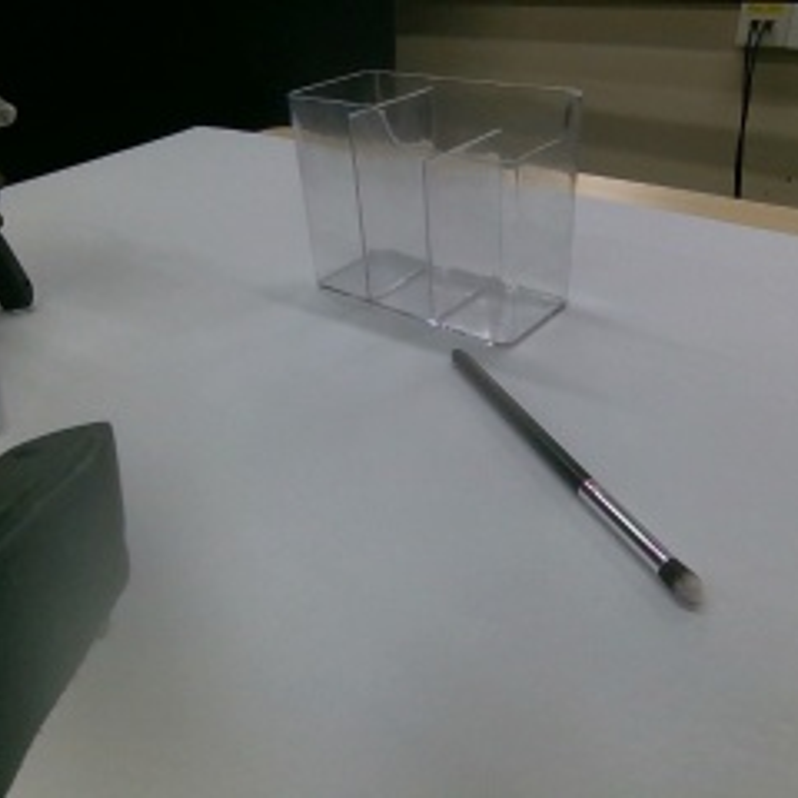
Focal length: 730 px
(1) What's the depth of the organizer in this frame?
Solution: I'd estimate 11.7 in.
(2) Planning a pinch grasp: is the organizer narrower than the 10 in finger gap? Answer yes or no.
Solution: Yes
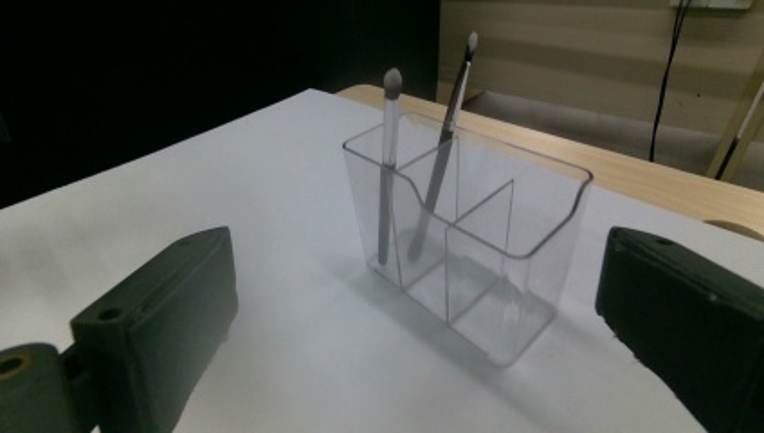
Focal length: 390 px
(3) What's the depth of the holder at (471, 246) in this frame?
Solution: I'd estimate 7.3 in.
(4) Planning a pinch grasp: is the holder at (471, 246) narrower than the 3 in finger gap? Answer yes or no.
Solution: No
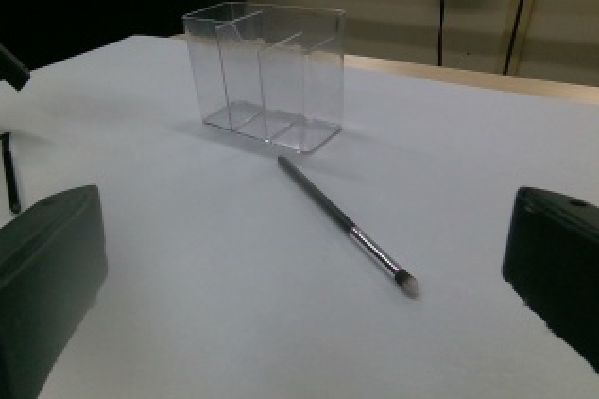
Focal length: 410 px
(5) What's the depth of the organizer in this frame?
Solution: I'd estimate 11.9 in.
